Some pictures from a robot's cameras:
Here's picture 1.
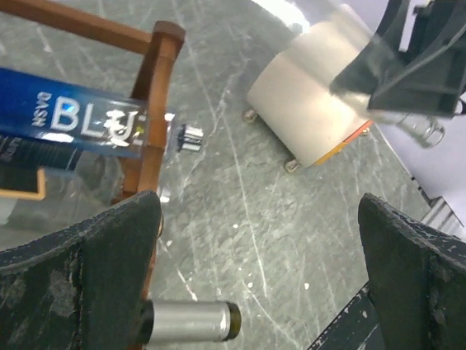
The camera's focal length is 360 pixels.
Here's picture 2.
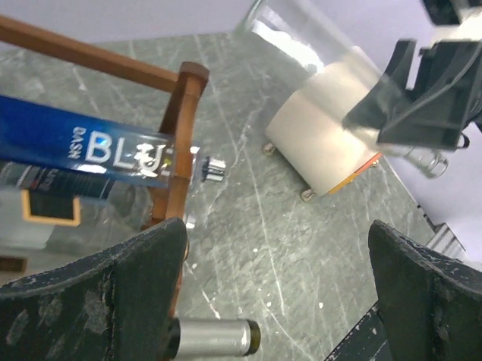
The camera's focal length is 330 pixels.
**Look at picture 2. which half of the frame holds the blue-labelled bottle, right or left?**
left

